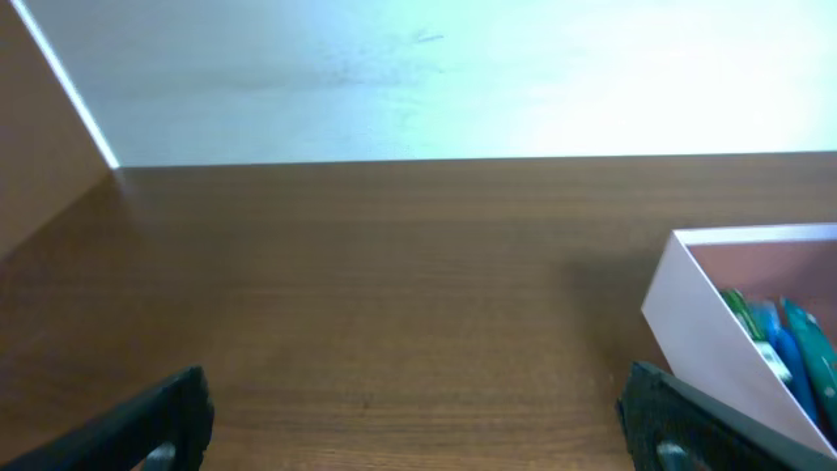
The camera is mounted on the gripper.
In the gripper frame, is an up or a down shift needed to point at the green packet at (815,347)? Down
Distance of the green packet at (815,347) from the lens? 32.9 cm
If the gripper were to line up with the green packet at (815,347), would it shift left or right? Right
